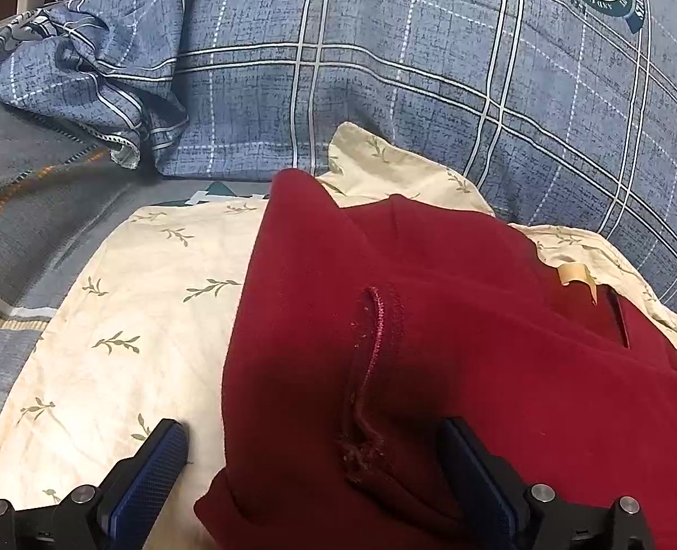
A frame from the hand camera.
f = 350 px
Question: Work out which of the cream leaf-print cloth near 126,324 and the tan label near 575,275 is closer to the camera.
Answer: The cream leaf-print cloth

